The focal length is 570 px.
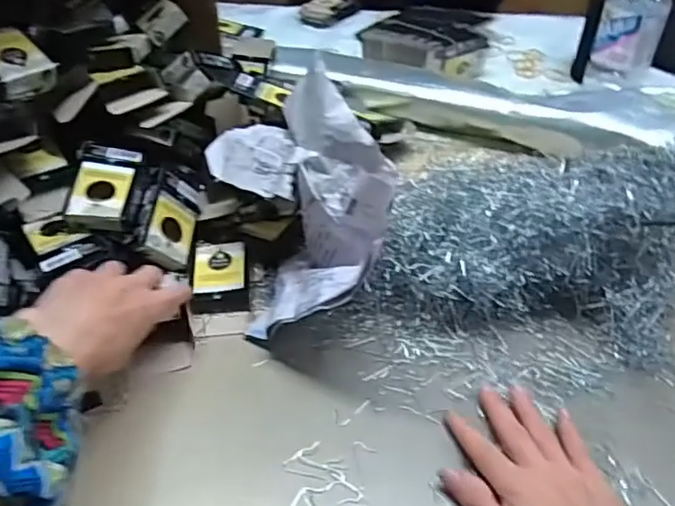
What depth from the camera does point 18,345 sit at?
0.301m

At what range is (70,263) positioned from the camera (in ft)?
1.597

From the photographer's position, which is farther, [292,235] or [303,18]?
[303,18]

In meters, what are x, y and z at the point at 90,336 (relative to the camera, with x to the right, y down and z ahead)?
(-0.154, 0.052, 0.359)

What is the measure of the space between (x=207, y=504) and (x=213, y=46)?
1.699ft

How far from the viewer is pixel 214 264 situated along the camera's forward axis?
54.1 cm

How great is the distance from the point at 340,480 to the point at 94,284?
0.222m

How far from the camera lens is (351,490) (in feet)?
1.284

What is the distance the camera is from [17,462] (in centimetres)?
25.4

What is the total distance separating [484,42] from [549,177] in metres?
0.440

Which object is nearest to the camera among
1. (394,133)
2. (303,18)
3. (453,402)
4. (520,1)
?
(453,402)

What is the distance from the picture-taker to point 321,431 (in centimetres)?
42.7

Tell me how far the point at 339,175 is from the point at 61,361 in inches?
10.04

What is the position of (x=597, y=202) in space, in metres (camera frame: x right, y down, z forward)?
(0.210, -0.040, 0.463)

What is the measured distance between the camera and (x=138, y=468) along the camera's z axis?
41.0 cm

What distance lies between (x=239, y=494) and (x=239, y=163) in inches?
10.85

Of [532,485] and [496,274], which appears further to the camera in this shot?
[496,274]

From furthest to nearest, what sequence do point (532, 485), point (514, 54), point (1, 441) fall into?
point (514, 54) > point (532, 485) > point (1, 441)

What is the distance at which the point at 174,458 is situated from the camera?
0.416 meters

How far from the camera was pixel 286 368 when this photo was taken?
0.474 metres

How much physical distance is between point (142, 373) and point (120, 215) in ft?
0.460

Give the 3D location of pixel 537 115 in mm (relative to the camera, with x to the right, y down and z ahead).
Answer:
(240, -165, 689)
